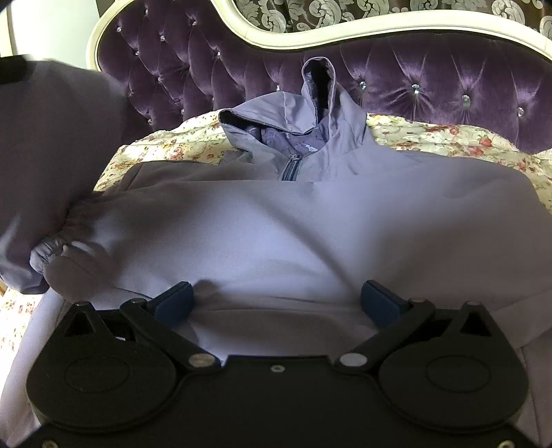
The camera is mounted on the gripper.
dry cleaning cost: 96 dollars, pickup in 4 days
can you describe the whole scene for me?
a greyish-purple garment with a zip and a raised collar is spread out on a bed with floral bedding. behind it there's a tufted purple headboard with a cream frame and shiny buttons, and patterned wallpaper above that. the black gripper with blue-tipped fingers is at the bottom, right by the fabric.
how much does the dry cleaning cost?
the dry cleaning costs 96 dollars.
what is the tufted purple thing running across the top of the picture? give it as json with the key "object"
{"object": "headboard"}
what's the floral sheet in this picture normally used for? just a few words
covering a bed
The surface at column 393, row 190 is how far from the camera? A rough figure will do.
6 inches
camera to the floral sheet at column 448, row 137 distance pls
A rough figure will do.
11 inches
